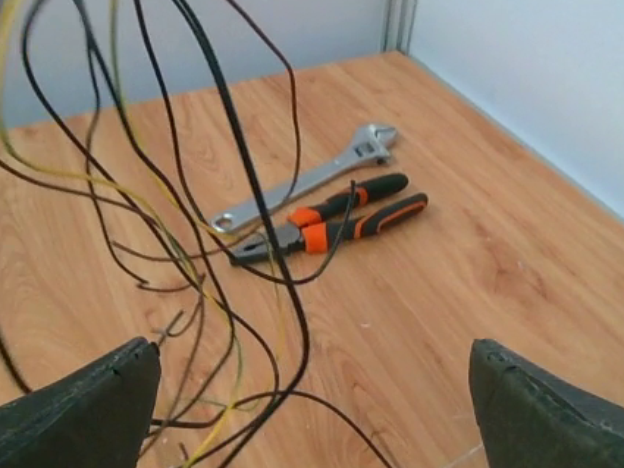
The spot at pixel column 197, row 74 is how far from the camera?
76.0 cm

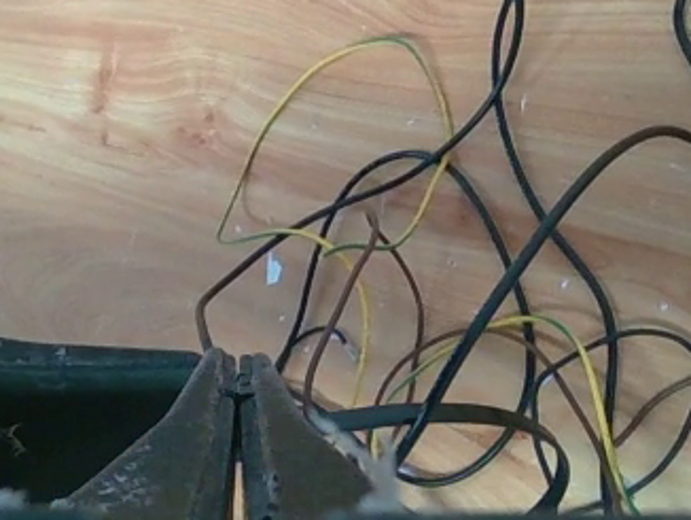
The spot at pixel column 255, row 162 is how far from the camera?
35.2 cm

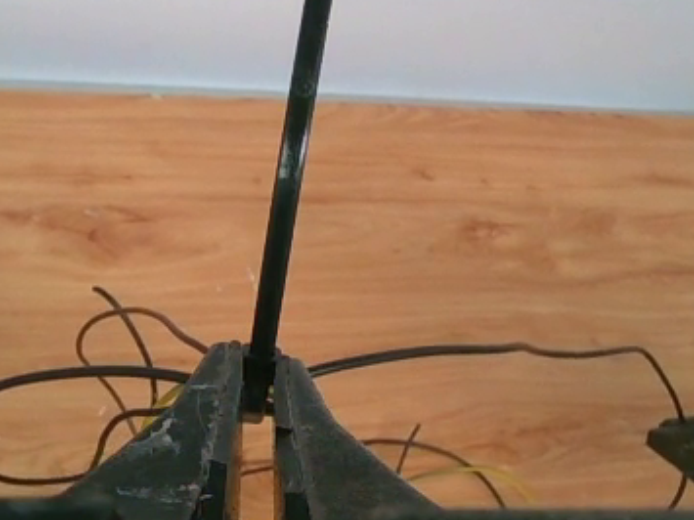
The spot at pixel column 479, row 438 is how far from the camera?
53.4 cm

